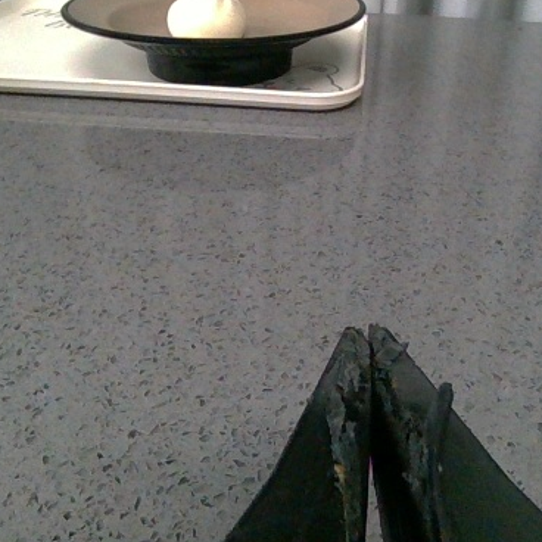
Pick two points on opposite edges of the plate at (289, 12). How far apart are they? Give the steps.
Actual span ≈ 16.6 cm
Edge pixels: (83, 30), (339, 30)
Span in the image = 339 − 83 = 256 px
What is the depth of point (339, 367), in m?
0.09
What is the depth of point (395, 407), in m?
0.08
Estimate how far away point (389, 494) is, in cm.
7.9
